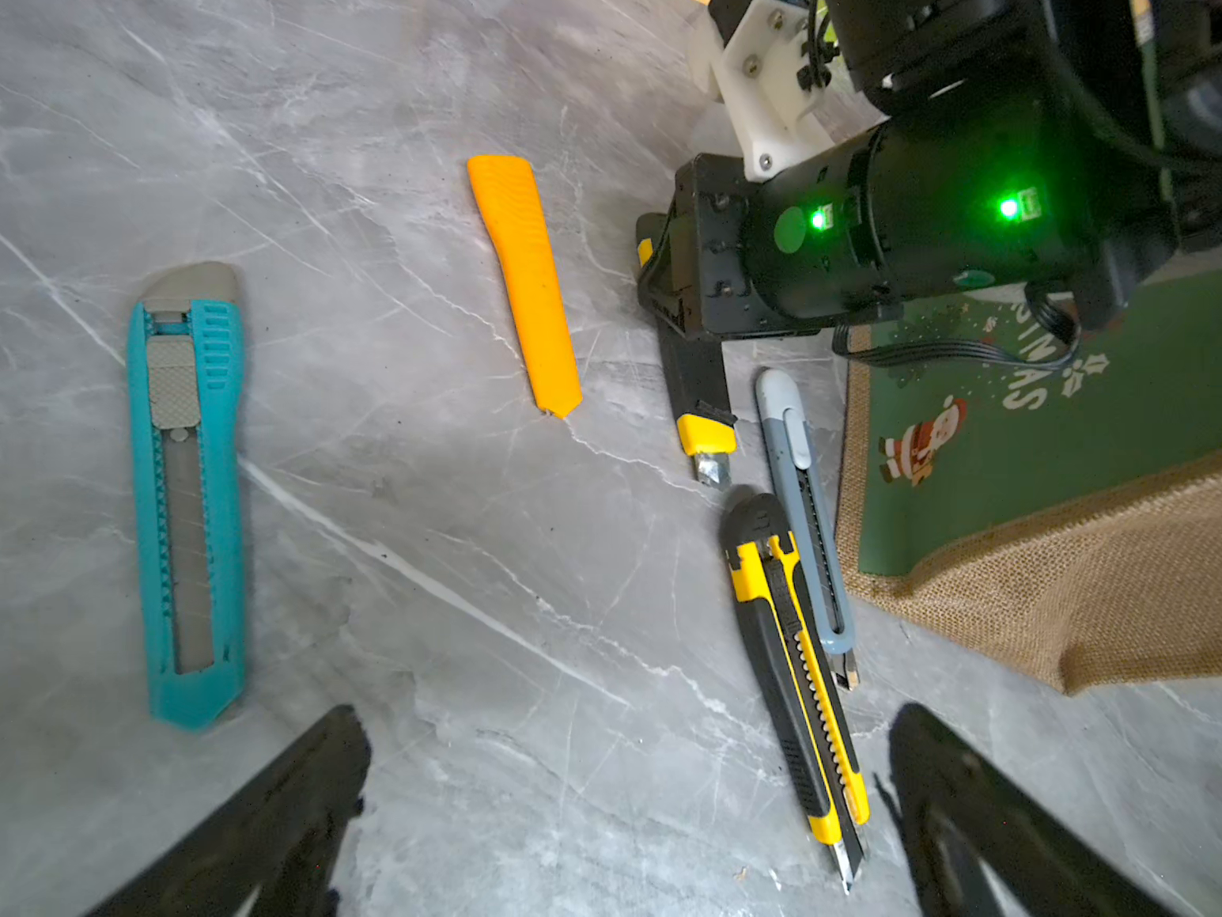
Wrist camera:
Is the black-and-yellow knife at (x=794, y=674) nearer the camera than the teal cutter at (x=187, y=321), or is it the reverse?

The teal cutter.

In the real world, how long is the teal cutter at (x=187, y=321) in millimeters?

Roughly 155 millimetres.

